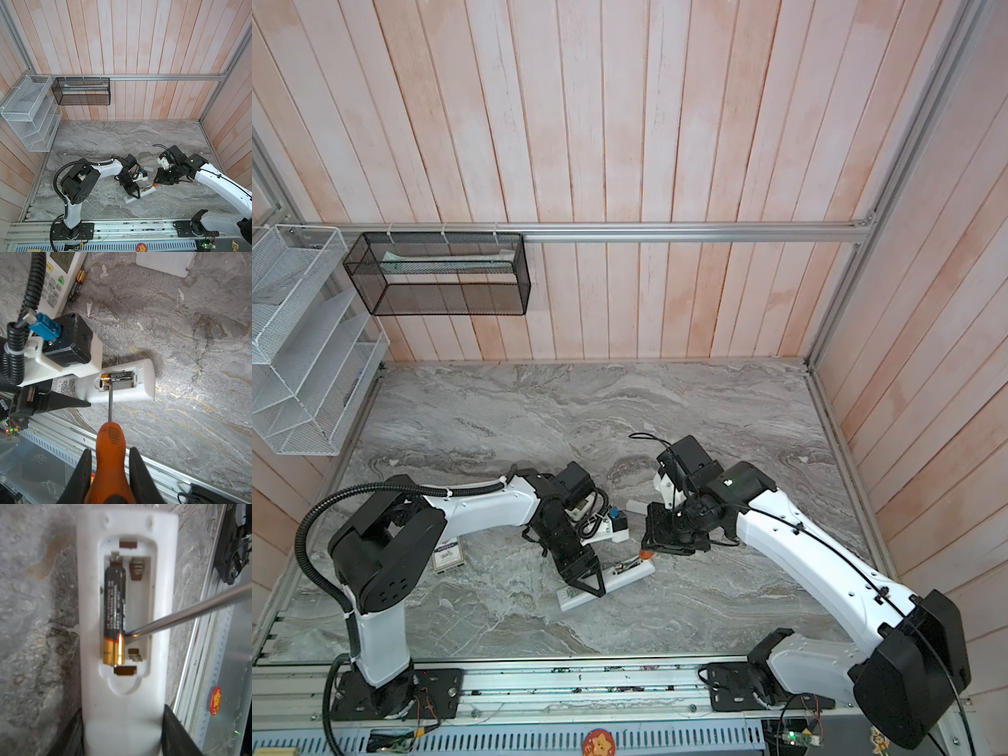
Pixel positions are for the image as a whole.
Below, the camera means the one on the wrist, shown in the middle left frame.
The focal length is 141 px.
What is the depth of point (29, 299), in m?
0.085
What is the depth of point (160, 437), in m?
0.228
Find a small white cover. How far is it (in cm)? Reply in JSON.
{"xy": [162, 260], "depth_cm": 15.5}
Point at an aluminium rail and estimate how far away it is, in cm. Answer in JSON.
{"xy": [156, 465], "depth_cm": 24.9}
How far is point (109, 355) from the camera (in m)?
0.222
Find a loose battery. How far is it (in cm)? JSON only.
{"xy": [77, 285], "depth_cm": 20.4}
